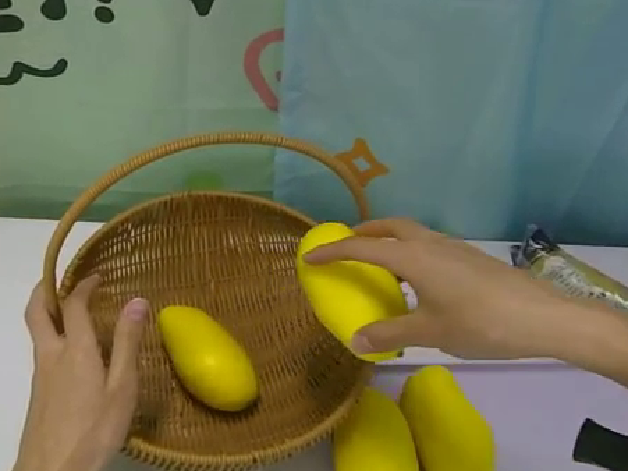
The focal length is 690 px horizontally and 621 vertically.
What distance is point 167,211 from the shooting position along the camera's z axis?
25.66 inches

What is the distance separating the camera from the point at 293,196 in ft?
2.623

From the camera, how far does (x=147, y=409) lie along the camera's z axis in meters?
0.597

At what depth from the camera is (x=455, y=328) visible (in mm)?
387

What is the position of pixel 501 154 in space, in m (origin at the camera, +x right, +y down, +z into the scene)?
(0.192, -0.094, 0.719)

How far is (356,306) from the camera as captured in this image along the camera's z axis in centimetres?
47.4

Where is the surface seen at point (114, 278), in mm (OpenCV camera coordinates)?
(-183, 43, 625)

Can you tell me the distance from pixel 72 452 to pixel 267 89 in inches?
16.18

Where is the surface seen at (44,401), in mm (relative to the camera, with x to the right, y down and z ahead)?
(-180, 122, 461)

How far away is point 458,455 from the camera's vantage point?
59.1 centimetres

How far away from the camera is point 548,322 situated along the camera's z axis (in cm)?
35.9

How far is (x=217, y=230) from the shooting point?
2.268ft

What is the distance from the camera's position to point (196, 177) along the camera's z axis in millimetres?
792
